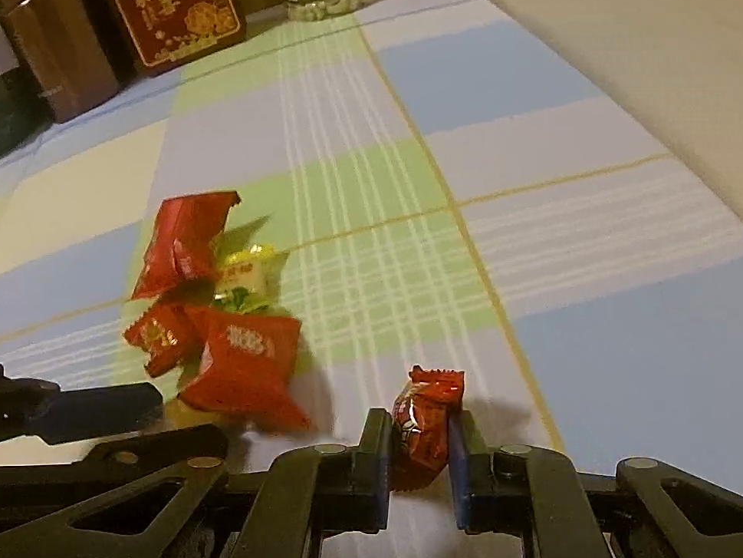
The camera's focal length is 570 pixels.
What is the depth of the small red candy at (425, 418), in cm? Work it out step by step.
Real size ≈ 3.2 cm
Opposite edges: (417, 490), (431, 369)
Size in pixels = √((431 − 417)² + (490 − 369)²) = 122 px
Depth = focal length × real size ÷ size in pixels = 570 × 3.2 ÷ 122 = 15.0 cm
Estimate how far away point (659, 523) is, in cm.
6.9
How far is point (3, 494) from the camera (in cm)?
10.6
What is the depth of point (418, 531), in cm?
16.4
